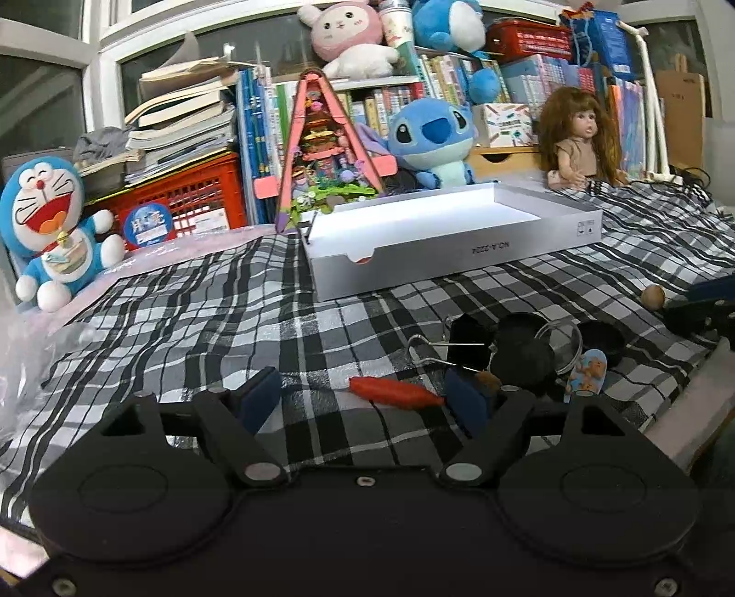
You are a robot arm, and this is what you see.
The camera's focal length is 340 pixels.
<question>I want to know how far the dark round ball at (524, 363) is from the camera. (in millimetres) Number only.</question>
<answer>147</answer>
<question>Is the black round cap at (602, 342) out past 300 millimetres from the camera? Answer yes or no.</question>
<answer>No</answer>
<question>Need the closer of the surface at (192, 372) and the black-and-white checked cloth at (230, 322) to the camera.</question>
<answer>surface at (192, 372)</answer>
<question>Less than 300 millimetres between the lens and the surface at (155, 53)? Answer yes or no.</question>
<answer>No</answer>
